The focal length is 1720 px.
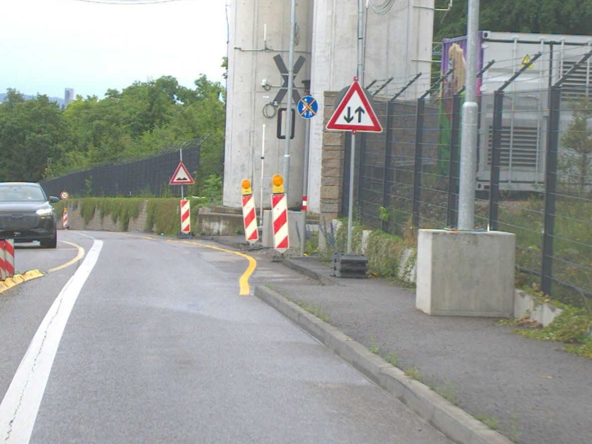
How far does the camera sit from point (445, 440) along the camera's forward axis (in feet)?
32.9

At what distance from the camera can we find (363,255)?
27961 mm

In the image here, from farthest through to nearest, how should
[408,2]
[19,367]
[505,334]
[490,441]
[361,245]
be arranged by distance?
[408,2] > [361,245] > [505,334] > [19,367] > [490,441]

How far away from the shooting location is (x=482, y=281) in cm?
1731

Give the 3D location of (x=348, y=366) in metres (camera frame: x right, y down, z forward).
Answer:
(0.43, 1.17, 14.03)

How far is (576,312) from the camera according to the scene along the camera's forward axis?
16337mm

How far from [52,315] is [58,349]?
159 inches

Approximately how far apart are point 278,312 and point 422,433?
31.6ft

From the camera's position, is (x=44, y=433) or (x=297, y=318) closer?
(x=44, y=433)

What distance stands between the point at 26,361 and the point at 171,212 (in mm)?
63369

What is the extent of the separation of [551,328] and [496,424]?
6.62 m

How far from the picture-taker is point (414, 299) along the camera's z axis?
70.0 feet

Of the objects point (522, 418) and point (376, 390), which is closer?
point (522, 418)

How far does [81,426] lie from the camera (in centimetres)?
1041

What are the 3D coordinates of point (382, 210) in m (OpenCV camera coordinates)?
(1.42, -0.20, 28.41)

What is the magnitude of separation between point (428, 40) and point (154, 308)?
1478 inches

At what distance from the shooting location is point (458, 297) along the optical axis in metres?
17.3

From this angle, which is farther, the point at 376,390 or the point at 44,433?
the point at 376,390

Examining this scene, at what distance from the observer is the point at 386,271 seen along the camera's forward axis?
26.5 m

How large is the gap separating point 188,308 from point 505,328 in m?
4.73

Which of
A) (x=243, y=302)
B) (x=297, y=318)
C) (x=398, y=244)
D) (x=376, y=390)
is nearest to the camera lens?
(x=376, y=390)

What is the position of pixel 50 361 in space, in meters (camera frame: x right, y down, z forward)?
(-2.03, 1.15, 14.18)

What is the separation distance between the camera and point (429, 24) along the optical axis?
56.6 metres
